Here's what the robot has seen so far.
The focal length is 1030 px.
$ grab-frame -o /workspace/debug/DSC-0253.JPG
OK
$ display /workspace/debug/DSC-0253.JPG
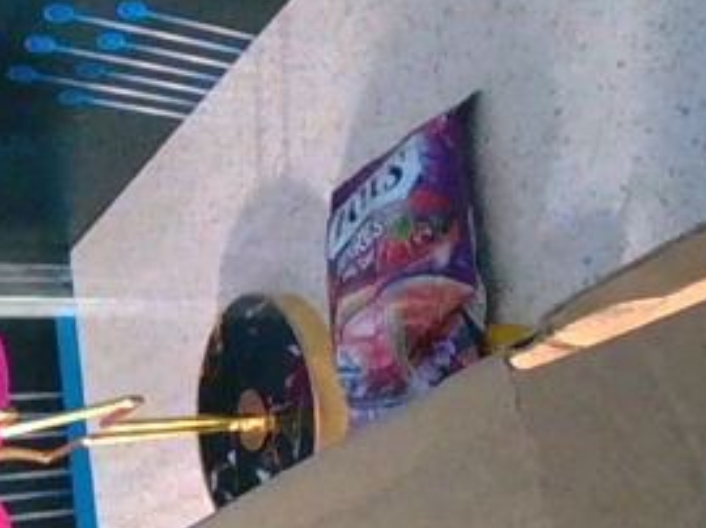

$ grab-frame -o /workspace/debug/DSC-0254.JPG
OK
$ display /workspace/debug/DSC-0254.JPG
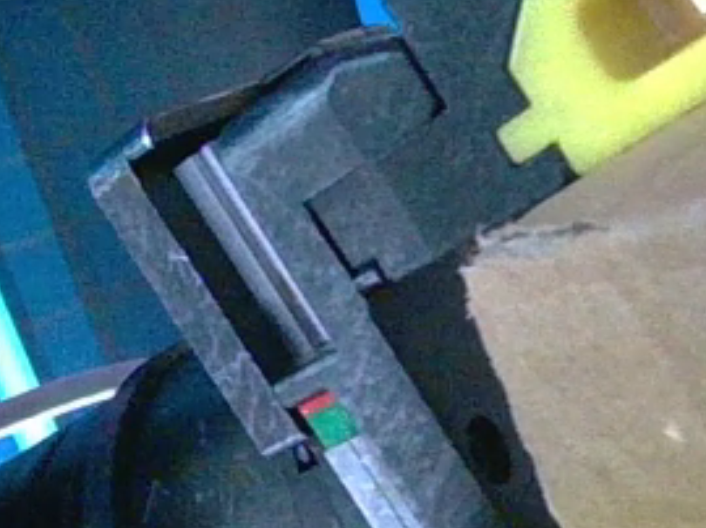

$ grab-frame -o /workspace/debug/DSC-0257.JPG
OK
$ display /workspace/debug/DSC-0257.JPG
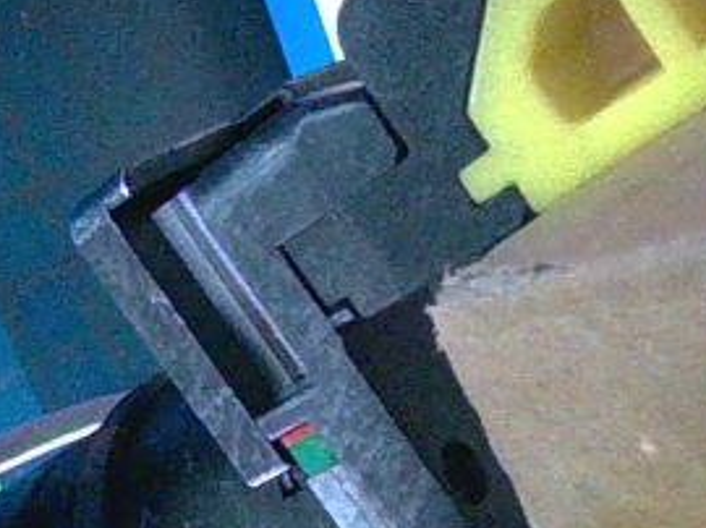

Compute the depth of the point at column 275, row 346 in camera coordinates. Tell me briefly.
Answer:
Somewhere near 10.6 centimeters.
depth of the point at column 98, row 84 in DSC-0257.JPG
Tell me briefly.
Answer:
Close to 49.0 centimeters.
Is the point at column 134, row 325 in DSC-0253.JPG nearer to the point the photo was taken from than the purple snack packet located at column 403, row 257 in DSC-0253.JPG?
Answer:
No.
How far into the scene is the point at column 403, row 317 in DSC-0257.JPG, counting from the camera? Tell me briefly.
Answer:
9.4 centimeters.
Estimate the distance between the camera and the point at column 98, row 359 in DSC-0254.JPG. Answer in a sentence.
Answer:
I'd say 50.6 centimeters.
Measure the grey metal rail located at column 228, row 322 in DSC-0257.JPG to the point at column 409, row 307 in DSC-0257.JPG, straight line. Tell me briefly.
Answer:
Somewhere around 2.2 centimeters.
